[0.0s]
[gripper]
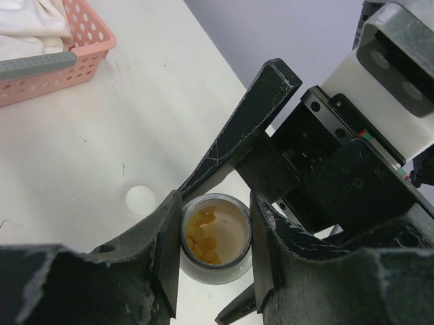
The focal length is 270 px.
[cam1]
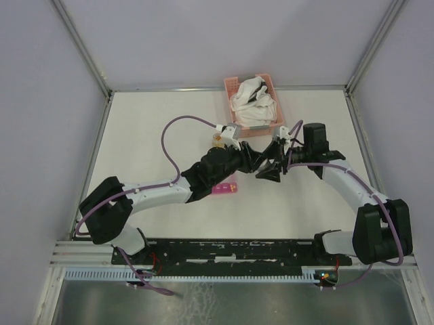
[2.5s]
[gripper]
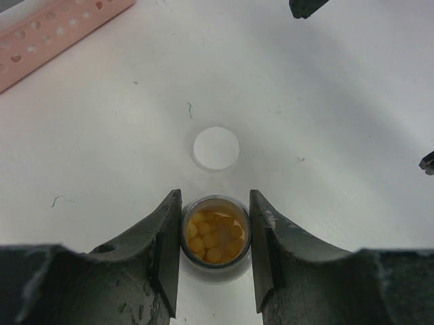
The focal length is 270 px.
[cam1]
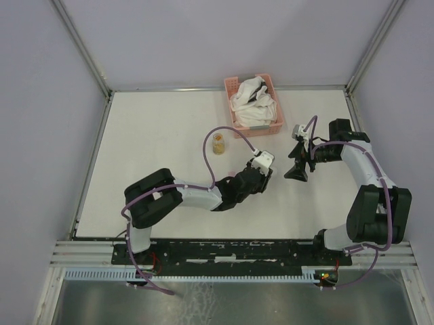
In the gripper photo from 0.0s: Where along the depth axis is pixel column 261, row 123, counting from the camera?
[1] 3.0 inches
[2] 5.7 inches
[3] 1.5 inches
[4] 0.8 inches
2

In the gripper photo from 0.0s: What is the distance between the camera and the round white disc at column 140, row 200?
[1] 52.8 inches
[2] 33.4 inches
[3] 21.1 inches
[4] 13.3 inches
4

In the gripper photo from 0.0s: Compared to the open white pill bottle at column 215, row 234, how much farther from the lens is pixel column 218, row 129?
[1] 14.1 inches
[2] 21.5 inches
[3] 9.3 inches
1

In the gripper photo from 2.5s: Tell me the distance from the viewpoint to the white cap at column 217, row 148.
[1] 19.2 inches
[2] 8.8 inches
2

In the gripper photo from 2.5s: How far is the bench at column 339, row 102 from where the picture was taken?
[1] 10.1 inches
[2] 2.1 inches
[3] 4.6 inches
1

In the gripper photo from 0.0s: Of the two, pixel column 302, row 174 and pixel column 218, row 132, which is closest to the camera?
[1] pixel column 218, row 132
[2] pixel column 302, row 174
2

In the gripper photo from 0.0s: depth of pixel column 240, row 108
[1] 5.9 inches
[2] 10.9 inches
1

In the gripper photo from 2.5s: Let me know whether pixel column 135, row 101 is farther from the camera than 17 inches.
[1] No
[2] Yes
1

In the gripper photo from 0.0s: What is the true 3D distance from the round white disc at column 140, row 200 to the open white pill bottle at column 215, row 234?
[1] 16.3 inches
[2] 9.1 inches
2

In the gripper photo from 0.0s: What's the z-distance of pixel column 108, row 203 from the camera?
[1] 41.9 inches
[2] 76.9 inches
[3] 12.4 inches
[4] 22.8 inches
3

